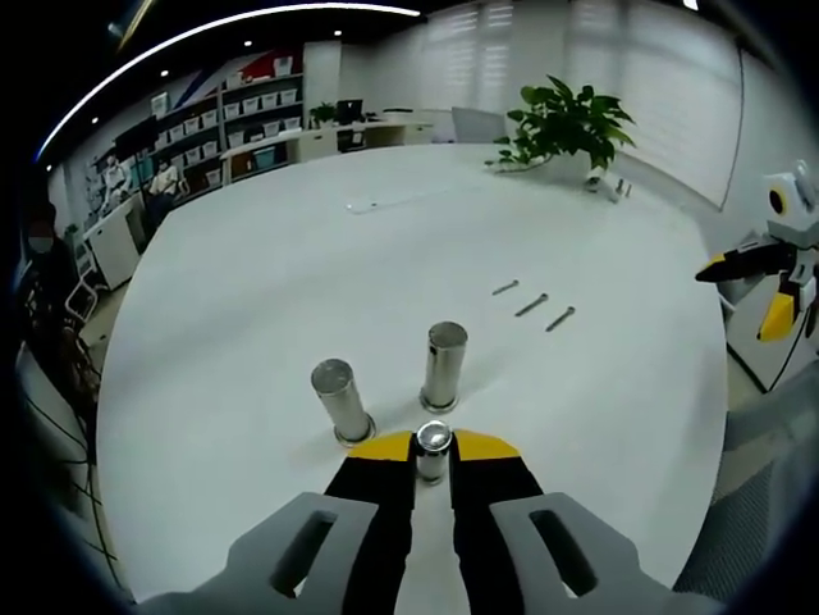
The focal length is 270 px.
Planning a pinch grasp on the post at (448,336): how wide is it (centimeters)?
Around 1.8cm.
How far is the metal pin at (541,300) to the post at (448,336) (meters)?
Around 0.170m.
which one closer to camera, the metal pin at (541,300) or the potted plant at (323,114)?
The metal pin.
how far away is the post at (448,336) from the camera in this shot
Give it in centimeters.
Around 13.6cm.
